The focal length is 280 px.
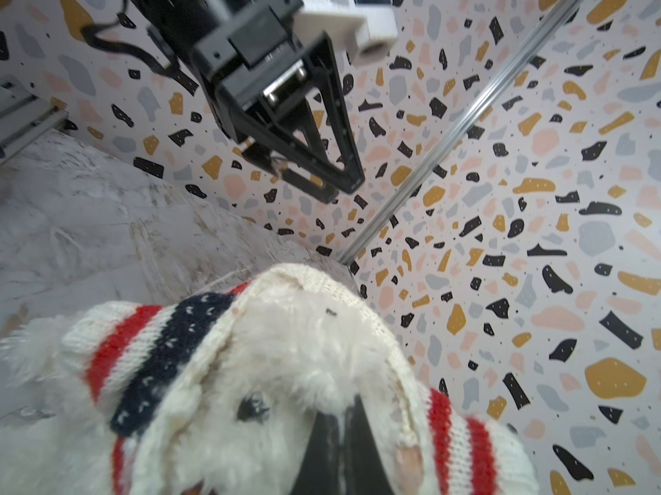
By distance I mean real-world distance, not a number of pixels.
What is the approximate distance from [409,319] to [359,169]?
1.956 feet

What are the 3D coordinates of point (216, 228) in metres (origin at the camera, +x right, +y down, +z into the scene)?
(-0.235, -0.038, 0.588)

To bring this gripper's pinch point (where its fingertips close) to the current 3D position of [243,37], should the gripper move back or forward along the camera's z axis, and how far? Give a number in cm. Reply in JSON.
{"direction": "forward", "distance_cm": 4.1}

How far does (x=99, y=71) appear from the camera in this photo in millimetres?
514

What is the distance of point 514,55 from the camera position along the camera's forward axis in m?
0.681

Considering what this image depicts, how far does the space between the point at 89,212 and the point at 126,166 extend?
0.524 feet

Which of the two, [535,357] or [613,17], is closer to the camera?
[535,357]

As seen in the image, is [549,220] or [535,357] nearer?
[535,357]

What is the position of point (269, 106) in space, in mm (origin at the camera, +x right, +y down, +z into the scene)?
(-31, -69, 145)

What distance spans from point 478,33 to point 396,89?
227mm

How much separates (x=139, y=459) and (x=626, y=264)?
2.117 feet

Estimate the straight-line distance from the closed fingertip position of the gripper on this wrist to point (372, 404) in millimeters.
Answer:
13

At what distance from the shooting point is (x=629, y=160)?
476mm

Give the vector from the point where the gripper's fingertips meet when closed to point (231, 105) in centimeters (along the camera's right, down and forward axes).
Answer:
(-5.1, -11.5, 4.3)

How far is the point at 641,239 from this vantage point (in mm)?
432

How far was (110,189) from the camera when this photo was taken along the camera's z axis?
0.476m

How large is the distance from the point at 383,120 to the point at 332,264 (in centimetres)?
39.7

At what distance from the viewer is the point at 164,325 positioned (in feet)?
0.362

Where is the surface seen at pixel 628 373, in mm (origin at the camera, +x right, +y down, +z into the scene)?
(441, 174, 396)

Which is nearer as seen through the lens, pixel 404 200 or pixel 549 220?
pixel 549 220

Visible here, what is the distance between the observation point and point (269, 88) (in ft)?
0.461

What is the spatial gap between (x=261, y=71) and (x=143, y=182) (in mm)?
513

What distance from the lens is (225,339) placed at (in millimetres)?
101

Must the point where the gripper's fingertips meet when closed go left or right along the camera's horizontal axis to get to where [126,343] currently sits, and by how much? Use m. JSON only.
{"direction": "left", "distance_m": 0.078}

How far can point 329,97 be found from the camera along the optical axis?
0.517 ft

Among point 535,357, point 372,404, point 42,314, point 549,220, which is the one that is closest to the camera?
point 372,404

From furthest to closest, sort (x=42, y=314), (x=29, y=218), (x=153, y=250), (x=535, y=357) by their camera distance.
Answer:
(x=535, y=357), (x=153, y=250), (x=29, y=218), (x=42, y=314)
